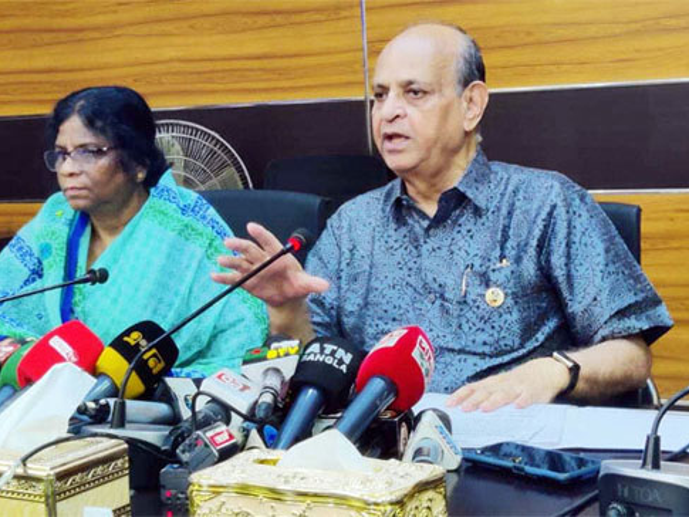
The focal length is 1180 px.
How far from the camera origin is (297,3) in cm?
403

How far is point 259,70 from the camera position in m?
4.13

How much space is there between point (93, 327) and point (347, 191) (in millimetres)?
1469

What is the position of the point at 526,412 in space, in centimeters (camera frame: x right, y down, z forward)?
(25, 21, 161)

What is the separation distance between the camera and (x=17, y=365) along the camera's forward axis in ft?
4.82

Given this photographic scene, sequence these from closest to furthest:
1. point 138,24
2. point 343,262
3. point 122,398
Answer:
point 122,398 → point 343,262 → point 138,24

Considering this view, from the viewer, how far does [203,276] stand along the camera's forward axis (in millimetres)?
2345

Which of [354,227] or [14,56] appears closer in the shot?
[354,227]

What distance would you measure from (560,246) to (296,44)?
86.1 inches

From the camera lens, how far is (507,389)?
169cm

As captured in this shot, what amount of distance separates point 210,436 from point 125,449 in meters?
0.25

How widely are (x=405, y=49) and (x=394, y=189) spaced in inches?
10.4

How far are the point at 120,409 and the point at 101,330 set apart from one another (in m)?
0.98

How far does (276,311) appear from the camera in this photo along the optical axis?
77.3 inches

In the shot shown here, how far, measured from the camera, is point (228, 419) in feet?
4.28

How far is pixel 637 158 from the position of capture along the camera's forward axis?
361cm

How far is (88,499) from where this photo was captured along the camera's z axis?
939mm

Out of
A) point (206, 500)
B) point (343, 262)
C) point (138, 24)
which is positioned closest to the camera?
point (206, 500)

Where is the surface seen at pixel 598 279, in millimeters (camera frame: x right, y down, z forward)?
(432, 35, 2022)

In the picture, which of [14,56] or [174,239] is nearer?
[174,239]

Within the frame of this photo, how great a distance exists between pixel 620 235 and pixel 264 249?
2.37 ft

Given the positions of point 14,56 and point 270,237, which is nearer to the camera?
point 270,237

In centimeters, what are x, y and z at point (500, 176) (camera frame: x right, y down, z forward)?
(29, -15, 218)
